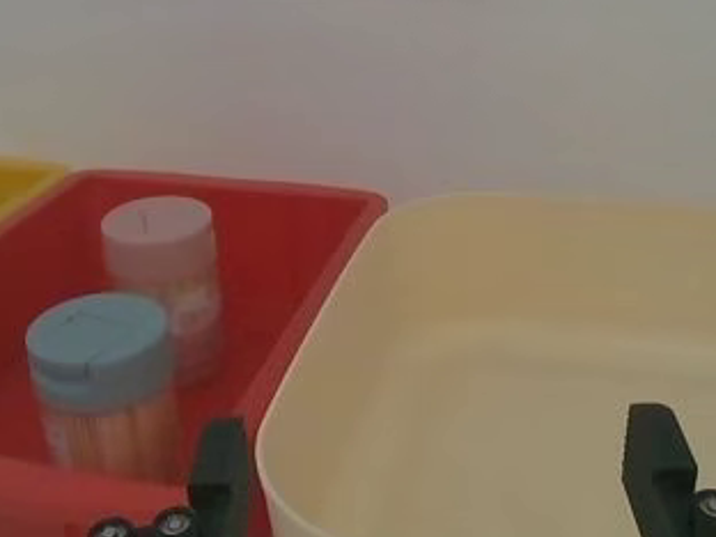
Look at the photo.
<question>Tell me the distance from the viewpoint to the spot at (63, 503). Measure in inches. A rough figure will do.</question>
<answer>11 inches.</answer>
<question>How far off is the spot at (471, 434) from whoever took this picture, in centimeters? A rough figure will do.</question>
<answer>40 centimeters.</answer>
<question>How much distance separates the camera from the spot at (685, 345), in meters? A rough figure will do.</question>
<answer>0.44 meters.</answer>
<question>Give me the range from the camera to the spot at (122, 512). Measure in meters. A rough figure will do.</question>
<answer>0.27 meters.</answer>
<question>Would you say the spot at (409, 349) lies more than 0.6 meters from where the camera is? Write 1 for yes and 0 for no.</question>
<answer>0</answer>
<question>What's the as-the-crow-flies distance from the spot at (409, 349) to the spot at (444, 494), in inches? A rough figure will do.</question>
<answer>4 inches.</answer>
